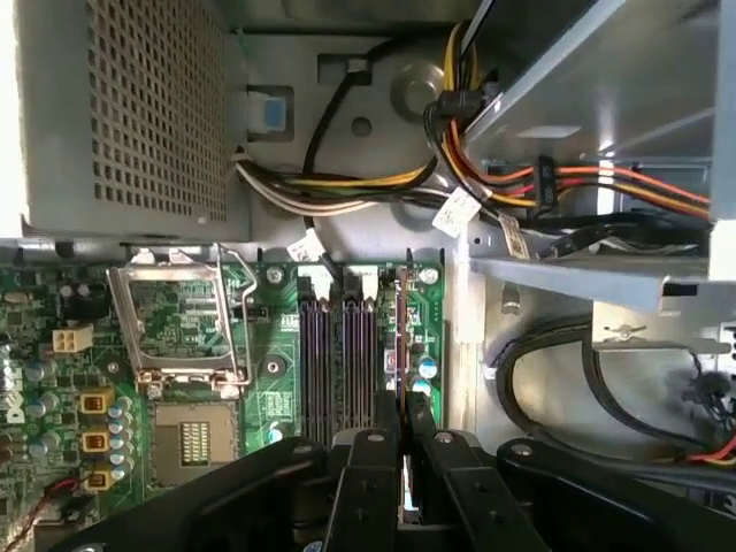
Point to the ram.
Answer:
(399,334)

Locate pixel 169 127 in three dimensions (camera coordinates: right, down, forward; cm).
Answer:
(-5.5, -4.3, 12.5)

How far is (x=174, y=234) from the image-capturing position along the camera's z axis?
0.126m

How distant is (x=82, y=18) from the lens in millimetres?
81

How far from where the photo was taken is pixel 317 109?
21.6 centimetres

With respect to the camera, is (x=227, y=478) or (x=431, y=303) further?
(x=431, y=303)

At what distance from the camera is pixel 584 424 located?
0.240 m

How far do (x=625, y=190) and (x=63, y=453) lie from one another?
0.947ft

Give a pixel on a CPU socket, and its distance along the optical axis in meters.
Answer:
[185, 328], 0.213 meters

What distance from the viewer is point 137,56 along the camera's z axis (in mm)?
103

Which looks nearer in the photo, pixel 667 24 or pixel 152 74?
pixel 667 24

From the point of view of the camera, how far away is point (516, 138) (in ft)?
0.539

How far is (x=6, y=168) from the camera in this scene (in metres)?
0.067

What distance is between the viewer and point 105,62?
90 millimetres

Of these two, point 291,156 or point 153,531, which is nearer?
point 153,531

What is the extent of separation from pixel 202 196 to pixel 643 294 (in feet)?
0.428

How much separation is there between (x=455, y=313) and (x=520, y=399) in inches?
2.38

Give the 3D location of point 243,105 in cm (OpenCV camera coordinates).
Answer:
(-5.7, -8.0, 20.6)

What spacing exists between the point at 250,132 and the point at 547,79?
14.9cm
